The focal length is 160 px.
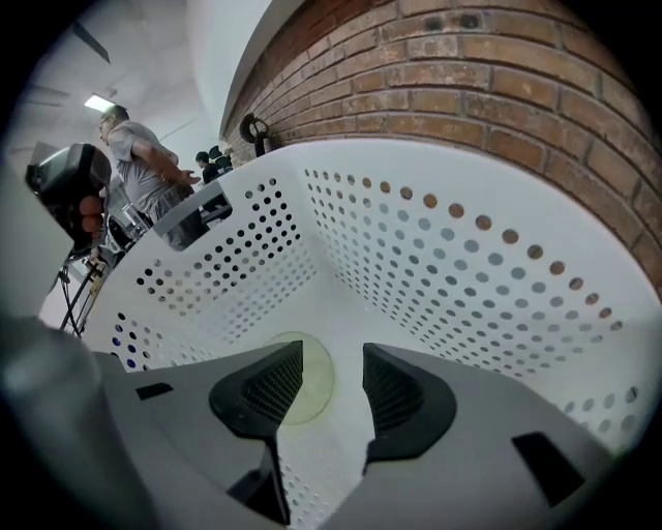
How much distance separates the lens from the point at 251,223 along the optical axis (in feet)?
0.55

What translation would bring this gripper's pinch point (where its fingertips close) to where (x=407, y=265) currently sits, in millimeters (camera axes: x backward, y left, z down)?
(-6, -65, -54)

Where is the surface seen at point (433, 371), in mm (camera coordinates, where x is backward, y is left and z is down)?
(-60, -50, 51)

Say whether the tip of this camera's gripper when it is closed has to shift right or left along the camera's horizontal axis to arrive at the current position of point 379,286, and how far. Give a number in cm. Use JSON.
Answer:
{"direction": "right", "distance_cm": 5.8}

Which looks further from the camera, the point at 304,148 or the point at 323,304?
the point at 323,304

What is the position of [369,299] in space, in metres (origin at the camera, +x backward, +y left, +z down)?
(-0.197, -0.050, 0.044)

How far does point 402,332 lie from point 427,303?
84 millimetres

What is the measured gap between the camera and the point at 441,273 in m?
0.09

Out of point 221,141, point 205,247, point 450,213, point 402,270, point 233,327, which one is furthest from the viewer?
point 221,141

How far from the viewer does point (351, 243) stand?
15.6 centimetres

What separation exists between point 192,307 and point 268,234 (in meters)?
0.14

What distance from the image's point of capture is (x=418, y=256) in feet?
0.33

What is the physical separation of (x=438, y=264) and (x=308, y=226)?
16.1 cm

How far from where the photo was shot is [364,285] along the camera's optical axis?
0.611 ft

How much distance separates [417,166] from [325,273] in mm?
222

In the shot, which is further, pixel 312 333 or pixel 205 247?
pixel 312 333

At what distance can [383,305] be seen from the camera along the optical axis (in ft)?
0.59

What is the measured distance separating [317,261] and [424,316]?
0.18 m

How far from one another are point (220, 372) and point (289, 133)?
3.301ft

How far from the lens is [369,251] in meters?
0.14

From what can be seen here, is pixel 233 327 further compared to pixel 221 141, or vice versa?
pixel 221 141

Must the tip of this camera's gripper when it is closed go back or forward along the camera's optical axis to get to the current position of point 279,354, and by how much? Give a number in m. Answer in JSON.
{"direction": "back", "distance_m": 0.018}

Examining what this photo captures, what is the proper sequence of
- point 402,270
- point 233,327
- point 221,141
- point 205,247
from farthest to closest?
point 221,141 > point 233,327 > point 205,247 > point 402,270

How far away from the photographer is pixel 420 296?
11.8cm

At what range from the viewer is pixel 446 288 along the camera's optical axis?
0.09 metres

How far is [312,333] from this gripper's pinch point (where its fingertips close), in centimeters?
13.0

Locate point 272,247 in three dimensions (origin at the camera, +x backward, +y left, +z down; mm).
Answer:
(-200, 78, -25)
